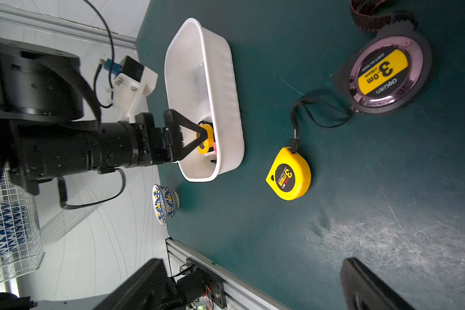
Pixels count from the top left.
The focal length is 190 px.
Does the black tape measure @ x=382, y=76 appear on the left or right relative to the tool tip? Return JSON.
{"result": "right"}
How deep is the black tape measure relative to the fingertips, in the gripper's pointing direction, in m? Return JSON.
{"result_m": 0.104}
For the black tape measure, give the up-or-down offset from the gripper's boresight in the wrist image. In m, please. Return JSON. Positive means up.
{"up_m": 0.078}
